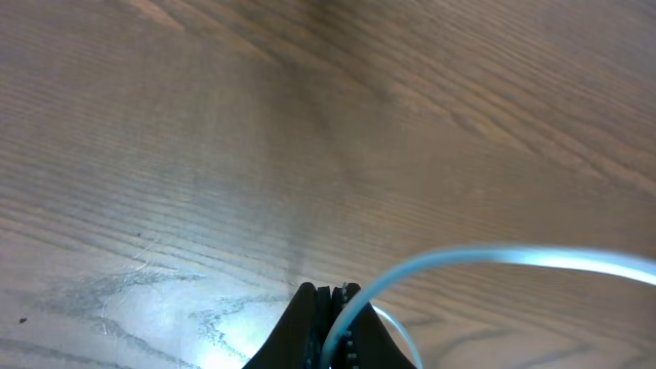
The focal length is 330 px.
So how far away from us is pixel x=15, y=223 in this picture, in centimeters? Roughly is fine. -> 23 centimeters
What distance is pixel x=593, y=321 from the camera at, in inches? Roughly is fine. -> 14 inches
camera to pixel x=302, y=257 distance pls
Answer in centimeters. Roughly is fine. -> 28 centimeters
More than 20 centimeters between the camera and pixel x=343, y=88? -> Yes
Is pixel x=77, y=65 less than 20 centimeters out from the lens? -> No
